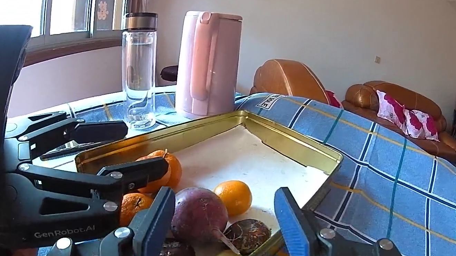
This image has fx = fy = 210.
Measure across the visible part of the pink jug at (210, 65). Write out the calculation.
True span ≈ 12.5 cm
Edges: (178, 63), (237, 68)
Apparent span = √((237 - 178)² + (68 - 63)²) = 59 px
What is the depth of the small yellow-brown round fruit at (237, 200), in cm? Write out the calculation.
True span ≈ 3.6 cm
Edges: (225, 181), (245, 211)
Apparent span = √((245 - 225)² + (211 - 181)²) = 36 px
Distance from the camera = focal length × true span / apparent span = 210 × 3.6 / 36 = 21.0 cm
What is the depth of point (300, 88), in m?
1.221
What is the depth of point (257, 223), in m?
0.172
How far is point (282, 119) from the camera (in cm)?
42.1
